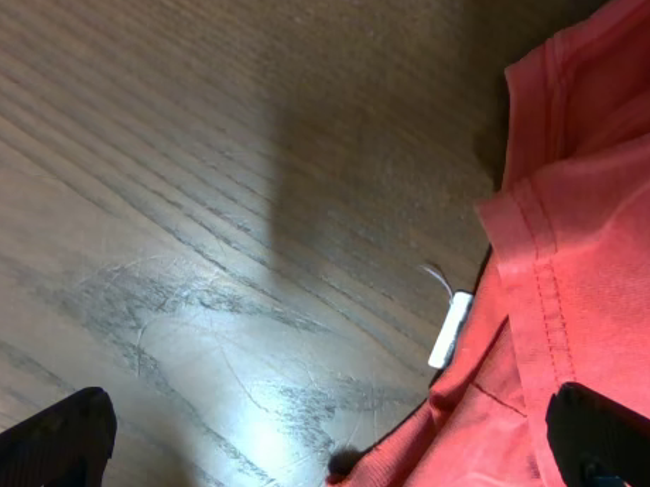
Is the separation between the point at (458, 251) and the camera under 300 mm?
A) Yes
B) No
A)
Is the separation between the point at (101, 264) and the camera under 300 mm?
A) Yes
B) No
A)
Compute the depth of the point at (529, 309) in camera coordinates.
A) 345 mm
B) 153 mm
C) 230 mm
B)
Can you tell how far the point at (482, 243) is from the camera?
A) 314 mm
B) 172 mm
B)
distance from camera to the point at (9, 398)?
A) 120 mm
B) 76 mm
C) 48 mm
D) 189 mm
D)
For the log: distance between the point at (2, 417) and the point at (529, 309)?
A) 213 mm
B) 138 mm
A)
